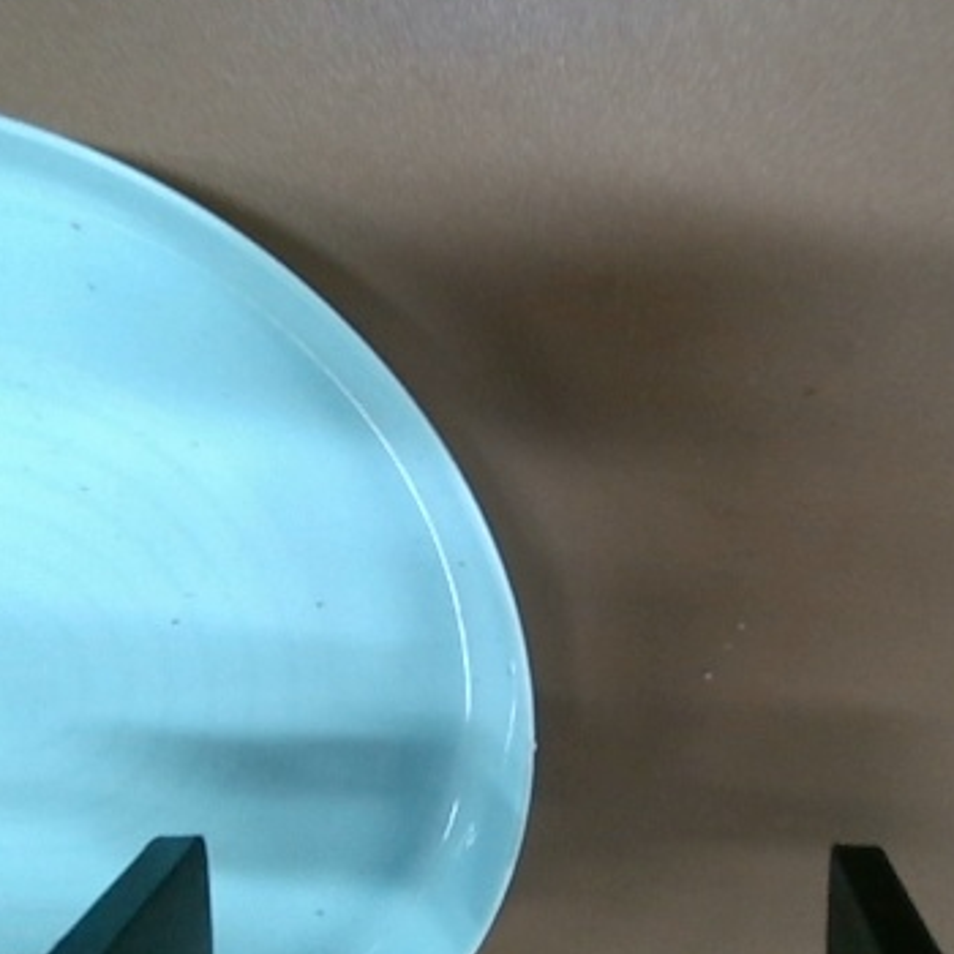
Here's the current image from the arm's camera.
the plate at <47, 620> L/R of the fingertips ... Left
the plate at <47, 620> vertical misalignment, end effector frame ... 0.036 m up
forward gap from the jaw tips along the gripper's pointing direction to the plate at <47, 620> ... 0.015 m
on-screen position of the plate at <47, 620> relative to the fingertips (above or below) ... Above
